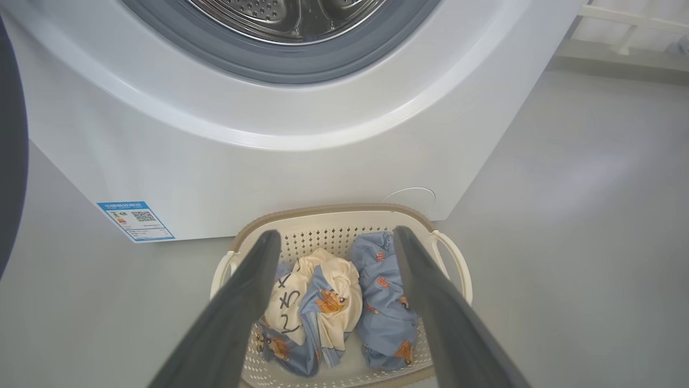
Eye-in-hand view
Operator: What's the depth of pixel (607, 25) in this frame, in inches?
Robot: 49.3in
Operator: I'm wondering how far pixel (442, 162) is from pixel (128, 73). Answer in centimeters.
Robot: 40.1cm
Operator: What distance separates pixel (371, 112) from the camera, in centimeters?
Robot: 33.3cm
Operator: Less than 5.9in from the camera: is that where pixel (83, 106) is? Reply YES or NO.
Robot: NO
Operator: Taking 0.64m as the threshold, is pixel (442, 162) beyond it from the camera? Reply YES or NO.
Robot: NO
